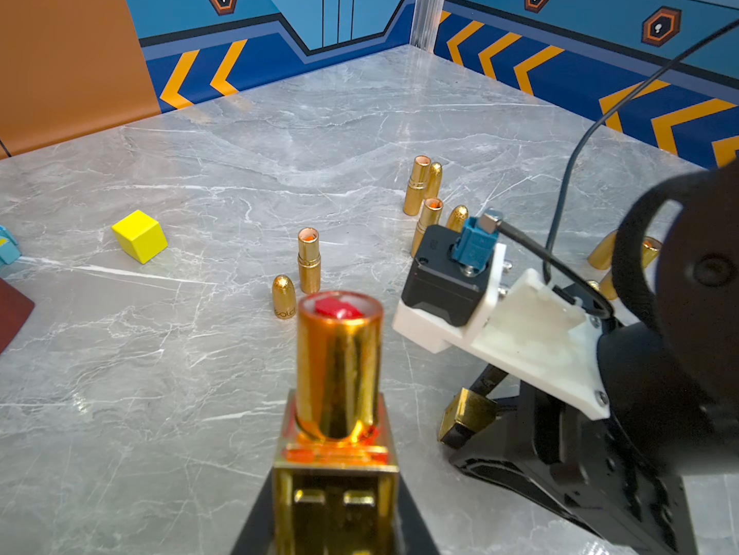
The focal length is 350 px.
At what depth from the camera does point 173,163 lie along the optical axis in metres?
0.404

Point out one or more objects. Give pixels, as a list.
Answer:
- lipstick [338,371]

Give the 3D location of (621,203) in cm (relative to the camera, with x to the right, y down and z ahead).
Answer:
(29.5, -8.2, 44.2)

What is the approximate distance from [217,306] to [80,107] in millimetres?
389

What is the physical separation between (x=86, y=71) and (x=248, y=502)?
533 millimetres

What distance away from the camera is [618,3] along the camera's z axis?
22.13 inches

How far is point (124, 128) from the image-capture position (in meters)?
0.443

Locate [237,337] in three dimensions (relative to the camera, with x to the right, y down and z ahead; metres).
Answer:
(-0.106, 0.045, 0.268)

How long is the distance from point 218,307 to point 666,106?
2.298 ft

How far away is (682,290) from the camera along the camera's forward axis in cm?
9.8

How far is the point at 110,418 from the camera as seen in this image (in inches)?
8.55

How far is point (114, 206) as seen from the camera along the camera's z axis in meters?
0.346

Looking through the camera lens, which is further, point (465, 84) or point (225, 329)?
point (465, 84)

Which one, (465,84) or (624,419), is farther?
(465,84)

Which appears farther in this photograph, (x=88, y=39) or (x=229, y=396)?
(x=88, y=39)

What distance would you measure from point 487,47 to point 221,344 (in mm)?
751

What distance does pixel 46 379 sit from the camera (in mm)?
227

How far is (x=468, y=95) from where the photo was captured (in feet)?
1.976
